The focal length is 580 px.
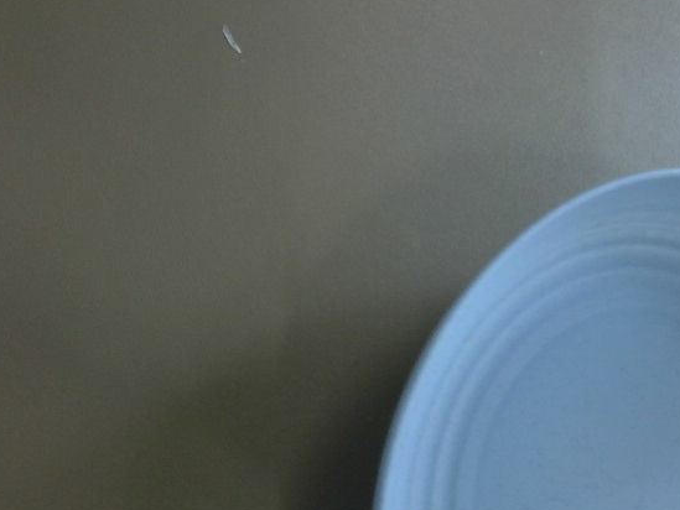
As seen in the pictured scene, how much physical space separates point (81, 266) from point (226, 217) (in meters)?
0.049

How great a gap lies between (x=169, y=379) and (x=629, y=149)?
205 mm

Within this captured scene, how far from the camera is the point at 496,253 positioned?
22.0cm

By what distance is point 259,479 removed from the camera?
0.610ft

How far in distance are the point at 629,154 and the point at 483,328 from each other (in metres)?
0.113

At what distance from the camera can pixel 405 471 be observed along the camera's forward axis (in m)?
0.177

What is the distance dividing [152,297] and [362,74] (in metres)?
0.112

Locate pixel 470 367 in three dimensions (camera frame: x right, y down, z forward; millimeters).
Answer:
(43, 37, 188)

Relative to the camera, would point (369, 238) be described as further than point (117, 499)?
Yes

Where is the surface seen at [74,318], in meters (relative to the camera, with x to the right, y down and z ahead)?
(-0.084, 0.020, 0.182)

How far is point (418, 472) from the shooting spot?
0.179 metres

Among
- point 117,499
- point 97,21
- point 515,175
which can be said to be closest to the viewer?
point 117,499

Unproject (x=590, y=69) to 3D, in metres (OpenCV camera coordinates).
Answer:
(0.106, -0.078, 0.246)

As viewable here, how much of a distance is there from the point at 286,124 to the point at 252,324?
0.241 ft

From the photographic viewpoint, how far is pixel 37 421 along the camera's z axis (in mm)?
175

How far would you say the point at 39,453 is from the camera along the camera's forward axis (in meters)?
0.173

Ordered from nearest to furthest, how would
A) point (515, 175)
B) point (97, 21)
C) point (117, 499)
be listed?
1. point (117, 499)
2. point (97, 21)
3. point (515, 175)

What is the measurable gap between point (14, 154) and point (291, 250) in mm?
95

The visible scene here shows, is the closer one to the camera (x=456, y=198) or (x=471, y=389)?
(x=471, y=389)

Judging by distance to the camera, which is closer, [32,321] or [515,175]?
[32,321]

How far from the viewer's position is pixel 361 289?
205 millimetres

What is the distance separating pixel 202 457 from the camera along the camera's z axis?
0.601 feet

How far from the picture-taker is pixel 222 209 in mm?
199
